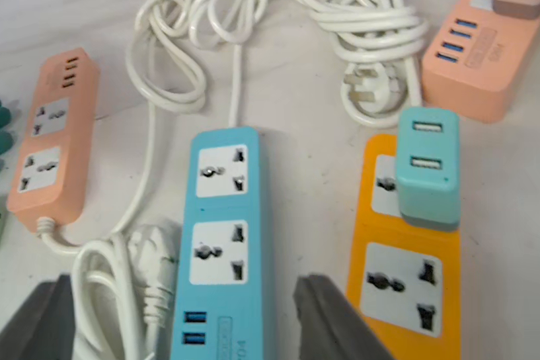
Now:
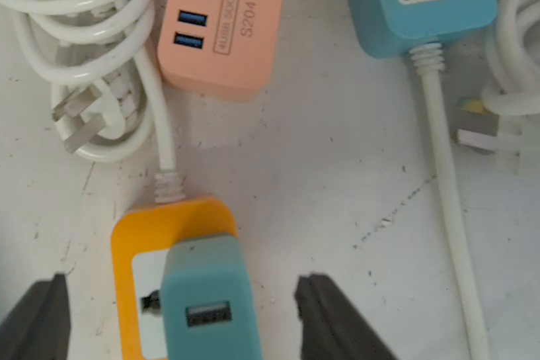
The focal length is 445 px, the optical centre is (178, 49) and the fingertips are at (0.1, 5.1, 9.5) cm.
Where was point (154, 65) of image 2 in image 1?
[418, 69]
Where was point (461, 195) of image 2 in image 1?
out of view
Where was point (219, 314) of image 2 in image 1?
[433, 166]
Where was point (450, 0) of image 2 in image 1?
out of view
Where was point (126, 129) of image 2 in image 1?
[388, 105]
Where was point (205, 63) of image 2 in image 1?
[457, 70]
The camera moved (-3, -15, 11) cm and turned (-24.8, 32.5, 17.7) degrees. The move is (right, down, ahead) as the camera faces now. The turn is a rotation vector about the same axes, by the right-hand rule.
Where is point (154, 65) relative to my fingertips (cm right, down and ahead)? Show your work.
Same point in image 1: (418, 69)
Lens distortion: small
With the camera's turn undone = (418, 69) rotated by (24.8, -32.5, -17.7) degrees = (119, -161)
Disparity in y = -161 - 65 = -226 px
Pixels from centre = -161 - 49 = -210 px
Depth = (focal length × move down - pixels from centre × move ahead) / disparity = (445 × (-15) - (-210) × 11) / (-226) = (-6675 - (-2310)) / (-226) = -4365 / (-226) = 19.3 cm
Right of the camera = (x - centre x) × depth / focal length = (154 - 178) × 19.3 / 445 = -1.0 cm
Down from the camera = (y - centre y) × depth / focal length = (65 - 49) × 19.3 / 445 = 0.7 cm
From the fingertips = (right, down, depth) - fingertips = (-1.0, 0.7, 19.3) - (0.1, 5.1, 9.5) = (-1.1, -4.4, 9.8) cm
Between the fingers? no
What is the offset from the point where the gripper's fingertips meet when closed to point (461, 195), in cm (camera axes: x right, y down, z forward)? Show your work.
Same point in image 1: out of view, so can't triangulate
Estimated depth ≈ 20.2 cm
Right of the camera ≈ 12.9 cm
Down from the camera ≈ 6.2 cm
From the fingertips = (right, down, depth) - fingertips = (12.9, 6.2, 20.2) - (0.1, 5.1, 9.5) = (12.8, 1.1, 10.7) cm
Between the fingers? no
